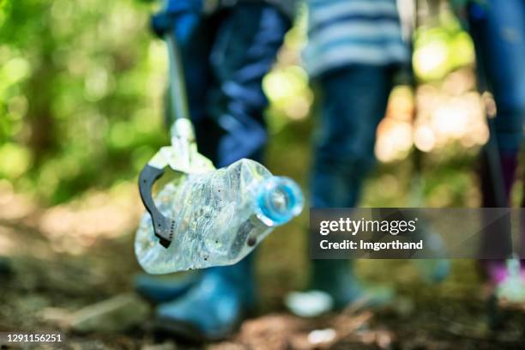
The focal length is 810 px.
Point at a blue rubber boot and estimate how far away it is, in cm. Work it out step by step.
Location: (211, 304)
Endpoints: (159, 330), (253, 278)
Size in pixels = sqrt((253 - 159)**2 + (330 - 278)**2) = 107 px
Real size ~ 19.2 cm
Distance = focal length * real size / size in pixels = 810 * 19.2 / 107 = 145.3 cm
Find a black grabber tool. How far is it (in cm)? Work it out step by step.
Location: (175, 151)
Endpoints: (163, 245), (171, 31)
Size in pixels = sqrt((171 - 163)**2 + (245 - 31)**2) = 214 px
Real size ~ 31.4 cm
Distance = focal length * real size / size in pixels = 810 * 31.4 / 214 = 118.9 cm
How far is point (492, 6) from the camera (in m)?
1.510
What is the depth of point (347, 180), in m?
1.647
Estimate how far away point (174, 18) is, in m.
1.417
